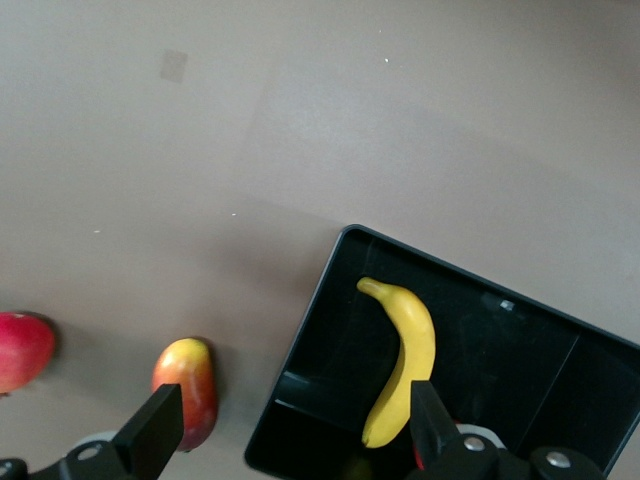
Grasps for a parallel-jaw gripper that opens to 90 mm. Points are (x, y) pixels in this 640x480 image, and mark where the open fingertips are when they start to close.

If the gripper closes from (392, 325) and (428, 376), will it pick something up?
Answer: No

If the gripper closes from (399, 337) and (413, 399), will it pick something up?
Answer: No

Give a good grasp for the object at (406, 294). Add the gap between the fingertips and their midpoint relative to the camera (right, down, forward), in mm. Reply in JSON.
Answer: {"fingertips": [[383, 361], [435, 356]], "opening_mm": 59, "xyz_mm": [95, 127, 426]}

